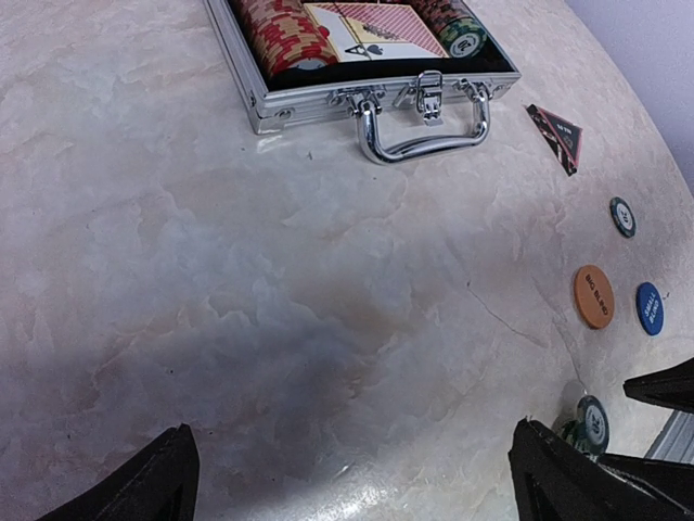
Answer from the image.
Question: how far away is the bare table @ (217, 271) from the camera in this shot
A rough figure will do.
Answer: 0.17 meters

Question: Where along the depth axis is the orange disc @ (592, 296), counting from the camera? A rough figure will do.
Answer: 0.24 meters

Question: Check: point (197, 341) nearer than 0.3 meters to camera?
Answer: yes

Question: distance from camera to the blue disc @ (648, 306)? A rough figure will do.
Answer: 0.27 meters

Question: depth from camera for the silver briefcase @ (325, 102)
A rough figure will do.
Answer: 0.19 meters

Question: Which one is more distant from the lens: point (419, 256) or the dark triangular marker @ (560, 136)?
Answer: the dark triangular marker @ (560, 136)

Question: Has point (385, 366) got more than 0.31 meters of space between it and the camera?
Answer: no

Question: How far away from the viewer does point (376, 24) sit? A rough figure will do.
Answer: 0.23 meters

